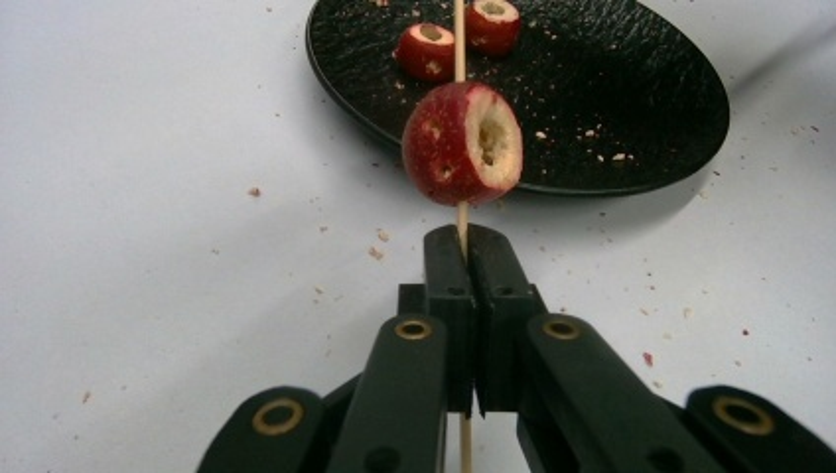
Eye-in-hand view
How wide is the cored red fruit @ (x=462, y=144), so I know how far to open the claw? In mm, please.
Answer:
~24 millimetres
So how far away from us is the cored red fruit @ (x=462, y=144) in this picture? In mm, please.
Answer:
~82 millimetres
